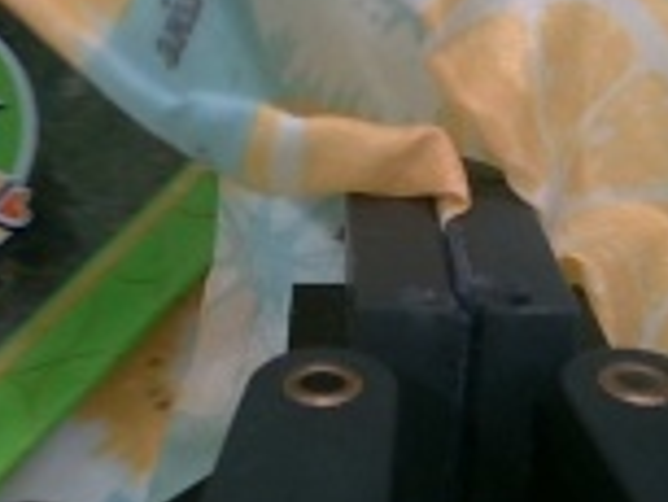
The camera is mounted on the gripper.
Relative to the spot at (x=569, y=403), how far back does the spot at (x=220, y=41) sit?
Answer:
4.0 cm.
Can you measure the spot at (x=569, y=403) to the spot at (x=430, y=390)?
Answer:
1.4 cm.
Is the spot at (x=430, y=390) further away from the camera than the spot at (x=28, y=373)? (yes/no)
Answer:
No.
